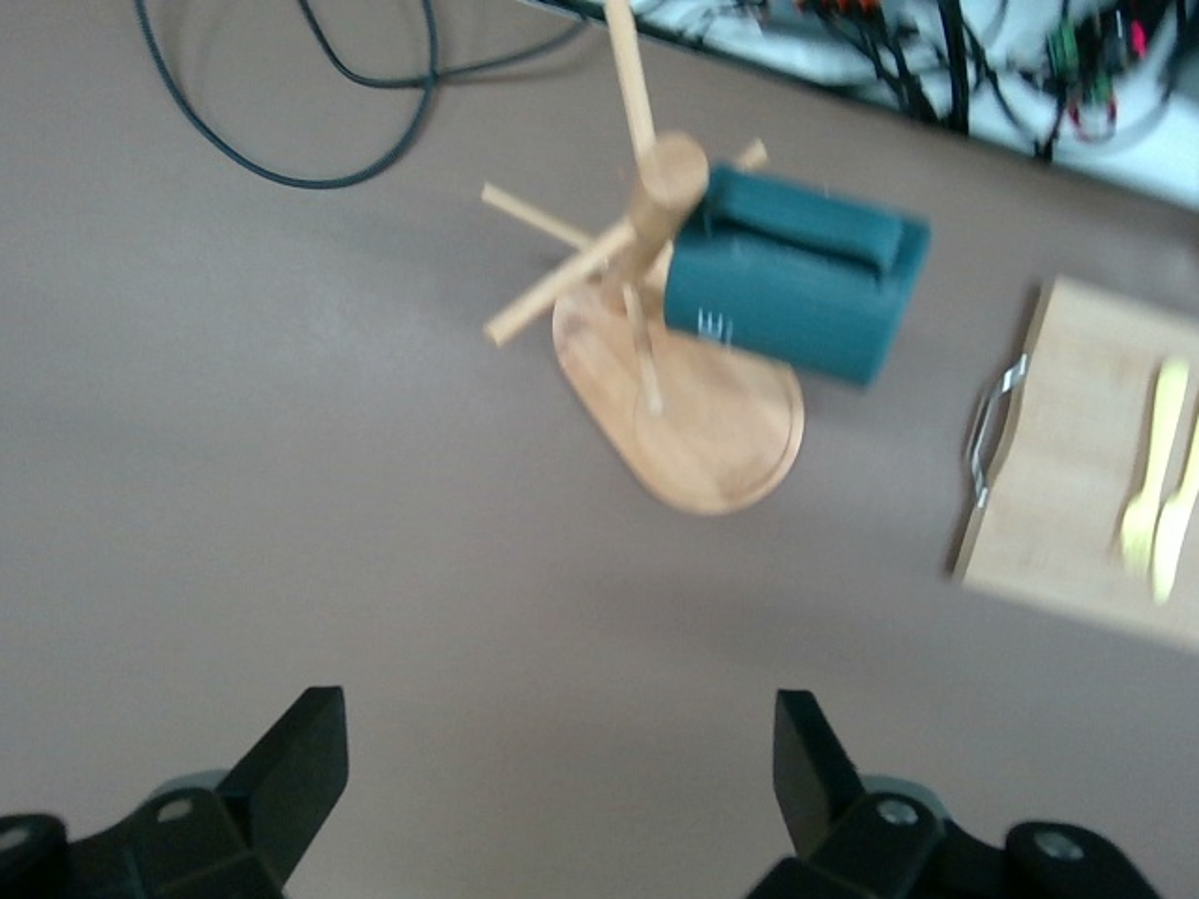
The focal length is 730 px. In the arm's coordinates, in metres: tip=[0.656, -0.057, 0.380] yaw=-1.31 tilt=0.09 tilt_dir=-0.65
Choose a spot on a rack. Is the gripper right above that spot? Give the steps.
Rack: at (694, 403)
Spot straight below the gripper: (555, 525)
Gap right in the image ≈ 0.103 m
Gap up in the image ≈ 0.088 m
Image right, in the arm's axes = (cos(yaw), sin(yaw)) = (cos(-1.31), sin(-1.31)) = (0.258, -0.966)
Image up, in the arm's axes = (-sin(yaw), cos(yaw)) = (0.966, 0.258)
Move = gap right × image right + gap up × image up = 0.103 × (0.258, -0.966) + 0.088 × (0.966, 0.258) = (0.112, -0.077) m
Goal = tip + move = (0.656, -0.057) + (0.112, -0.077) = (0.768, -0.134) m
Length of the move = √(0.112² + (-0.077)²) = 0.136 m
Lined up (within 0.02 m)? 0.136 ≥ 0.02, so no
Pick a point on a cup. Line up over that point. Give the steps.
Cup: at (799, 281)
Spot straight below the gripper: (555, 525)
Gap right in the image ≈ 0.098 m
Gap up in the image ≈ 0.125 m
Image right, in the arm's axes = (cos(yaw), sin(yaw)) = (cos(-1.31), sin(-1.31)) = (0.258, -0.966)
Image up, in the arm's axes = (-sin(yaw), cos(yaw)) = (0.966, 0.258)
Move = gap right × image right + gap up × image up = 0.098 × (0.258, -0.966) + 0.125 × (0.966, 0.258) = (0.146, -0.062) m
Goal = tip + move = (0.656, -0.057) + (0.146, -0.062) = (0.802, -0.119) m
Length of the move = √(0.146² + (-0.062)²) = 0.159 m
Lined up already (within 0.02 m)? 0.159 ≥ 0.02, so no
